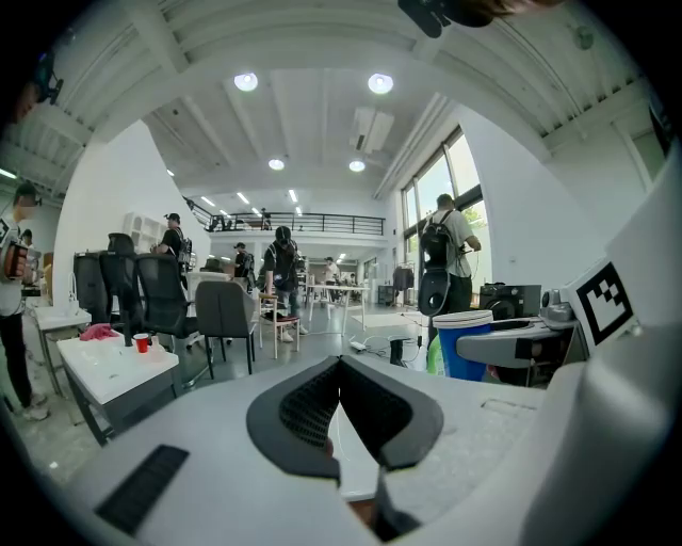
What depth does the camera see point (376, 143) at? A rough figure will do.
Close to 13 feet.
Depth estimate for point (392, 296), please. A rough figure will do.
About 17 feet from the camera.
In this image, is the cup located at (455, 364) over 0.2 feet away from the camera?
yes
